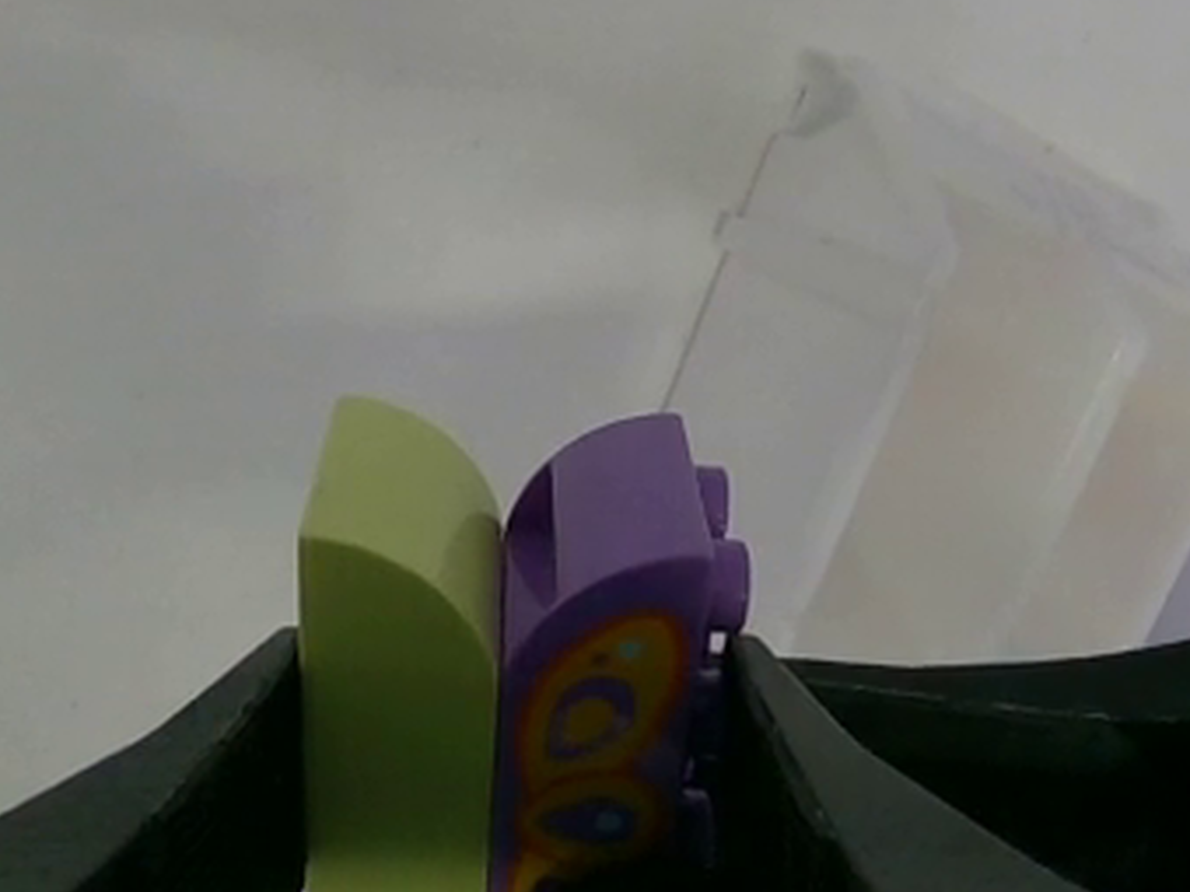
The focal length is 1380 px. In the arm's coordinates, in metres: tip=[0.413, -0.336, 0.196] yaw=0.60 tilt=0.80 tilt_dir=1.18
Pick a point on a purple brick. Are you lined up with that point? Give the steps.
Purple brick: at (607, 652)
Going straight down, the gripper lands at: (518, 646)
Gap right in the image ≈ -0.002 m
Gap up in the image ≈ 0.009 m
Image right, in the arm's axes = (cos(yaw), sin(yaw)) = (cos(0.60), sin(0.60)) = (0.825, 0.565)
Image up, in the arm's axes = (-sin(yaw), cos(yaw)) = (-0.565, 0.825)
Move = gap right × image right + gap up × image up = -0.002 × (0.825, 0.565) + 0.009 × (-0.565, 0.825) = (-0.007, 0.006) m
Target = tip + move = (0.413, -0.336) + (-0.007, 0.006) = (0.406, -0.330) m
Length of the move = √((-0.007)² + 0.006²) = 0.009 m
Lined up (within 0.02 m)? 0.009 < 0.02, so yes
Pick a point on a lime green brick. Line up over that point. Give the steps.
Lime green brick: at (400, 669)
Going straight down, the gripper lands at: (518, 646)
Gap right in the image ≈ -0.018 m
Gap up in the image ≈ 0.007 m
Image right, in the arm's axes = (cos(yaw), sin(yaw)) = (cos(0.60), sin(0.60)) = (0.825, 0.565)
Image up, in the arm's axes = (-sin(yaw), cos(yaw)) = (-0.565, 0.825)
Move = gap right × image right + gap up × image up = -0.018 × (0.825, 0.565) + 0.007 × (-0.565, 0.825) = (-0.019, -0.004) m
Target = tip + move = (0.413, -0.336) + (-0.019, -0.004) = (0.394, -0.340) m
Length of the move = √((-0.019)² + (-0.004)²) = 0.019 m
Already lined up (within 0.02 m)? 0.019 < 0.02, so yes
